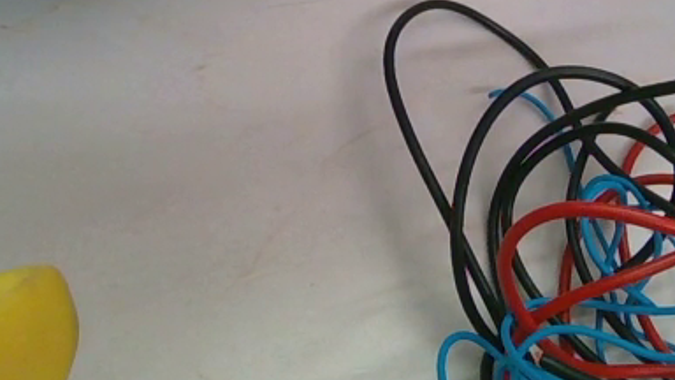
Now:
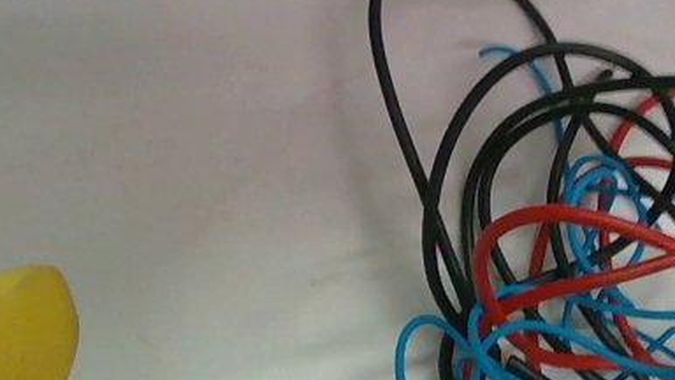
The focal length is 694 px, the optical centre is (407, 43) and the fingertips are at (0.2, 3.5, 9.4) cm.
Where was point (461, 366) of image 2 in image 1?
[500, 378]
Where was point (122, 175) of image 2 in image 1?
[174, 229]
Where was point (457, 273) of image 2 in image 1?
[488, 293]
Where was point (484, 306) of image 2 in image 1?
[514, 316]
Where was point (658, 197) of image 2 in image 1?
[668, 206]
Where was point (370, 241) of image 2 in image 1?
[405, 275]
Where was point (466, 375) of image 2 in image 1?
out of view
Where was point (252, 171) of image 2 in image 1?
[291, 217]
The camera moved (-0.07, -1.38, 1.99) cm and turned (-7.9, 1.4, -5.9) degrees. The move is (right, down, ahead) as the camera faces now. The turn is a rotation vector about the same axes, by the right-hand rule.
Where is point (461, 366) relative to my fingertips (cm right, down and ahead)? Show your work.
Same point in image 1: (500, 378)
Lens distortion: small
With the camera's turn undone = (500, 378) rotated by (7.9, -1.4, 5.9) degrees = (450, 273)
Shift in y = 273 - 366 = -93 px
Pixels from centre = 273 - 43 = 230 px
Depth = (focal length * move down - pixels from centre * move ahead) / shift = (694 * (-1.38) - 230 * 1.99) / (-93) = (-957.72 - 457.7) / (-93) = -1415.42 / (-93) = 15.2 cm
Right of the camera = (x - centre x) * depth / focal length = (461 - 407) * 15.2 / 694 = 1.2 cm
Down from the camera = (y - centre y) * depth / focal length = (366 - 43) * 15.2 / 694 = 7.1 cm
From the fingertips = (right, down, depth) - fingertips = (1.2, 7.1, 15.2) - (0.2, 3.5, 9.4) = (1.0, 3.6, 5.8) cm
Between the fingers? no
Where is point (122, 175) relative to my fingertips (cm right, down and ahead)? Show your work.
Same point in image 1: (174, 229)
Lens distortion: small
With the camera's turn undone = (174, 229) rotated by (7.9, -1.4, 5.9) degrees = (148, 106)
Shift in y = 106 - 175 = -69 px
Pixels from centre = 106 - 43 = 63 px
Depth = (focal length * move down - pixels from centre * move ahead) / shift = (694 * (-1.38) - 63 * 1.99) / (-69) = (-957.72 - 125.37) / (-69) = -1083.09 / (-69) = 15.7 cm
Right of the camera = (x - centre x) * depth / focal length = (122 - 407) * 15.7 / 694 = -6.4 cm
Down from the camera = (y - centre y) * depth / focal length = (175 - 43) * 15.7 / 694 = 3.0 cm
From the fingertips = (right, down, depth) - fingertips = (-6.4, 3.0, 15.7) - (0.2, 3.5, 9.4) = (-6.6, -0.5, 6.3) cm
Between the fingers? no
